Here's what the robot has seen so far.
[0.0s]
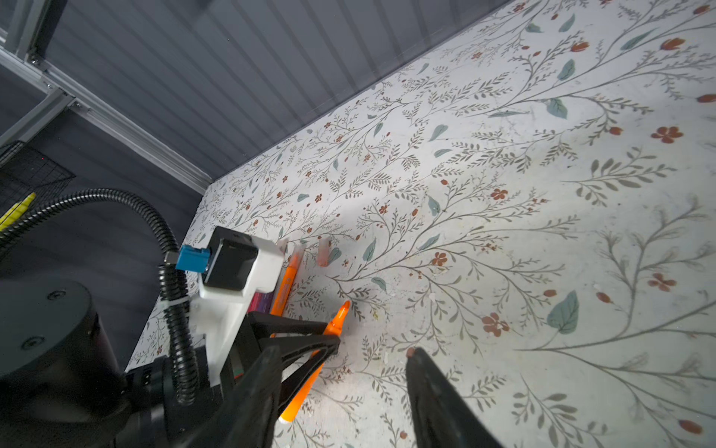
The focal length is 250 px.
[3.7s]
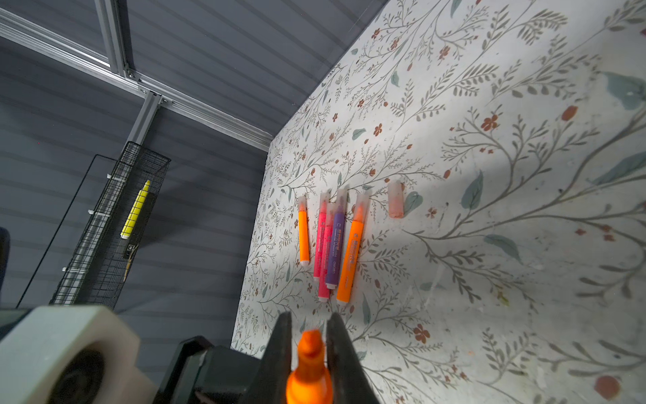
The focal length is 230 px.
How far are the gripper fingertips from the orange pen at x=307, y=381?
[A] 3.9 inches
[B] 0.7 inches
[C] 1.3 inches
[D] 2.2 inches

C

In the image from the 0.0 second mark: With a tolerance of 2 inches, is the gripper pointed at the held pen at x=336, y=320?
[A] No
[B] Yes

A

